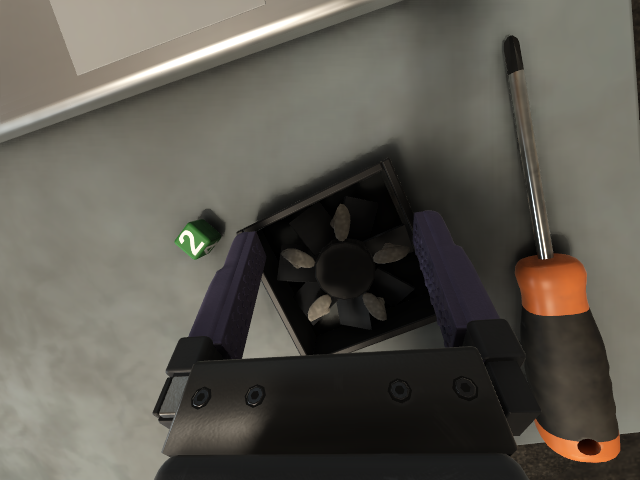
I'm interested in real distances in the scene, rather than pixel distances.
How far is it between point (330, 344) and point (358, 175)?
0.296 ft

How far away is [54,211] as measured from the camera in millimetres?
176

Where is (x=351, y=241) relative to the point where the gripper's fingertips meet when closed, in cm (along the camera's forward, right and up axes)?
(0.9, 0.9, -0.3)

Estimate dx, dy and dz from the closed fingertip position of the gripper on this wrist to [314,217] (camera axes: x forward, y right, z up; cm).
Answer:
(1.8, -0.9, 1.0)

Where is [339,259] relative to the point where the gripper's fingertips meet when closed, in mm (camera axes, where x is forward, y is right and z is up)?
(8, 3, -11)

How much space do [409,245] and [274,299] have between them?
7.4cm

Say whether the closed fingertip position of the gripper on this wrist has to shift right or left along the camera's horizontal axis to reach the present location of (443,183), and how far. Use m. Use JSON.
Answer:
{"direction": "right", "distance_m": 0.057}

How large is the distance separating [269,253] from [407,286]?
75 millimetres

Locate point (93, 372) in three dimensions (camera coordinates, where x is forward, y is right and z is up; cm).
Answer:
(19.8, -15.6, -9.1)

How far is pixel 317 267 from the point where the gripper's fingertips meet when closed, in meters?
0.020

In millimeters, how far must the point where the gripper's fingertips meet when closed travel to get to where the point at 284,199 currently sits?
44

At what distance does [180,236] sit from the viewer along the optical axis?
0.502ft

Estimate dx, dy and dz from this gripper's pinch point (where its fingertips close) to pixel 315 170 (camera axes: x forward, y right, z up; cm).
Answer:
(2.4, -0.9, 3.5)

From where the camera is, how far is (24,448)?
0.219m

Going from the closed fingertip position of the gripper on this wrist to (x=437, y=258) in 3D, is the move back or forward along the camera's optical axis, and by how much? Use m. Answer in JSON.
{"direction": "back", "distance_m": 0.032}

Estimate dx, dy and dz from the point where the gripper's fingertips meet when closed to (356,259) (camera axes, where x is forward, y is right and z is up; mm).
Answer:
(7, 11, -11)

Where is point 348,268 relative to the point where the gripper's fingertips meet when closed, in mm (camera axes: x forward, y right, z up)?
(9, 7, -16)

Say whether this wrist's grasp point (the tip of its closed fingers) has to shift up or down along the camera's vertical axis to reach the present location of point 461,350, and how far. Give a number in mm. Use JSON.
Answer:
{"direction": "down", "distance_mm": 26}

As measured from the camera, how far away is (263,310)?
174mm

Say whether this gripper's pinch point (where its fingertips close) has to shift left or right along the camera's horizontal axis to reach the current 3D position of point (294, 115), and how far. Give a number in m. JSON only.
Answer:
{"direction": "left", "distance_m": 0.020}
